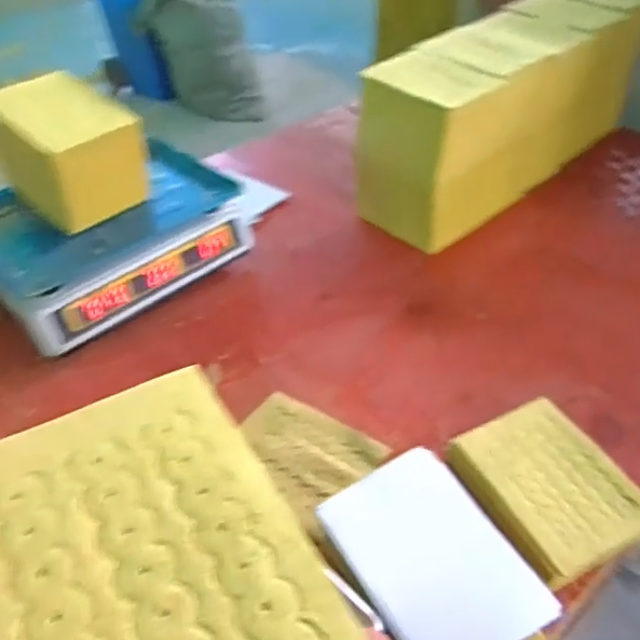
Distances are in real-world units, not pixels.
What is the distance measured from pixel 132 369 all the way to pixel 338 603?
0.563 m

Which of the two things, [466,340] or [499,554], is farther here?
[466,340]

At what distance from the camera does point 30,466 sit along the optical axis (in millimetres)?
248

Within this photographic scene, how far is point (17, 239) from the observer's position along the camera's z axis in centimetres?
72.4

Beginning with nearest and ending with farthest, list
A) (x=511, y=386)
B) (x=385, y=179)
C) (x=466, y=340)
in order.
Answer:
1. (x=511, y=386)
2. (x=466, y=340)
3. (x=385, y=179)

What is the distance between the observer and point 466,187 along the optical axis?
89.9 cm

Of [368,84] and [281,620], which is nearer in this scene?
[281,620]

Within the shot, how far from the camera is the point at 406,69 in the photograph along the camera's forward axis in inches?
31.48

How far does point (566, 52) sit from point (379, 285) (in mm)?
439

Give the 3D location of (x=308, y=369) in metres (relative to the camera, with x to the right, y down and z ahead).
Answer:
(-0.014, 0.060, 0.723)

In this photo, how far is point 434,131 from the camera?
77.2cm

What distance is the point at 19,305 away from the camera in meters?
0.705

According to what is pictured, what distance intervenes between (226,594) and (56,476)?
0.088 metres

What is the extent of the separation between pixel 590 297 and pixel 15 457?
69.8 cm

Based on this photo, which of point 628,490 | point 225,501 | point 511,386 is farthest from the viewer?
point 511,386

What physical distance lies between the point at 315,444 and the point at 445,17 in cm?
177.3

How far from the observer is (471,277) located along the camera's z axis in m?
0.825

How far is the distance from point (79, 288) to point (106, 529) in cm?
54.2

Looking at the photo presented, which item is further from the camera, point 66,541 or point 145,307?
point 145,307

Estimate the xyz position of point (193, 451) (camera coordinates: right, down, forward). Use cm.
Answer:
(-5.3, 5.6, 25.4)

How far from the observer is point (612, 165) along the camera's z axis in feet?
3.480

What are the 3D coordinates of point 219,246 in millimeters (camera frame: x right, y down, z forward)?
(-137, -100, 834)

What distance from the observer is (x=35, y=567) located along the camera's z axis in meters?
0.218
